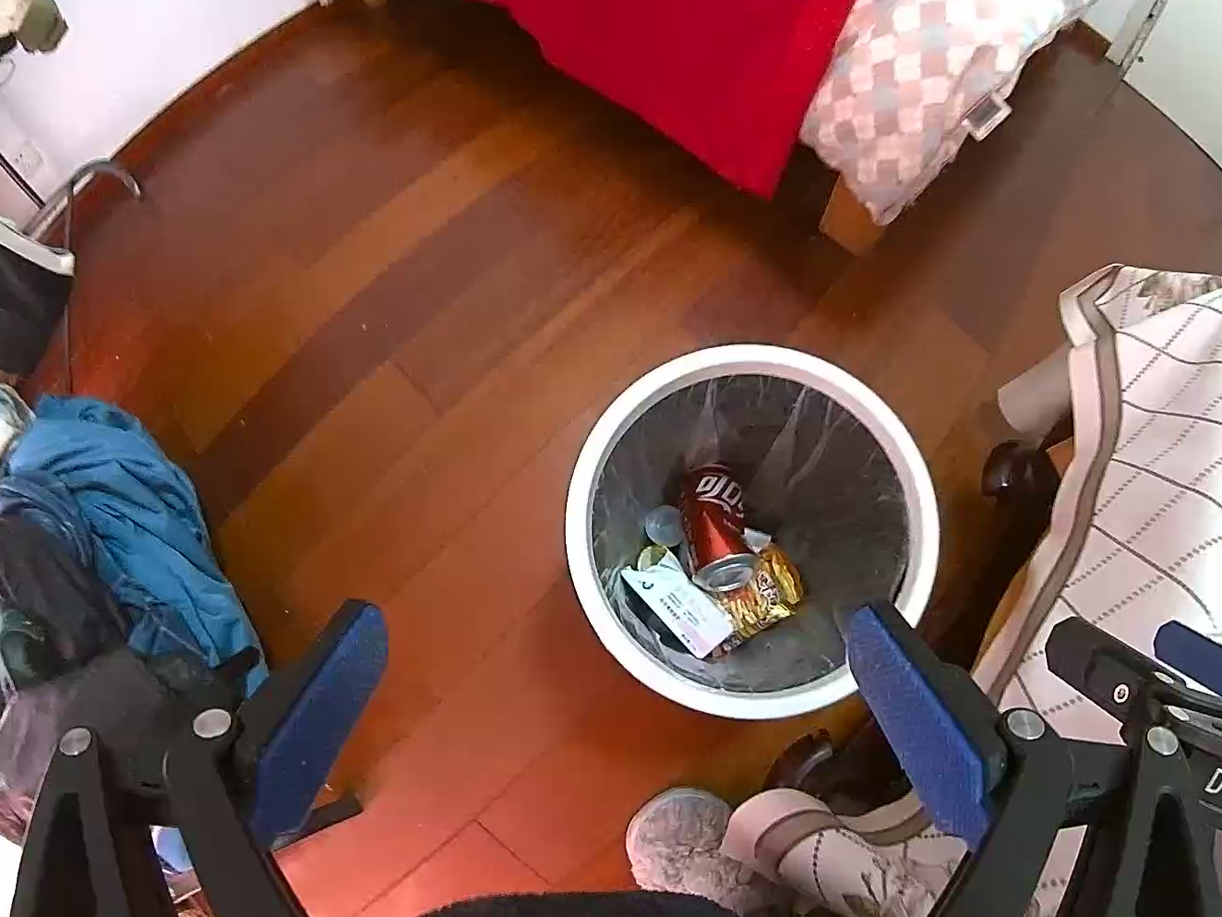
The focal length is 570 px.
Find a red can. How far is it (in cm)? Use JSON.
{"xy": [725, 564], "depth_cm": 47.8}
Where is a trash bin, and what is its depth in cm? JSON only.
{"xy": [832, 476], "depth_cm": 44.1}
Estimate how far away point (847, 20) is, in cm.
43.1
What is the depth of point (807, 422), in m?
0.424
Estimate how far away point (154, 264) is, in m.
0.783
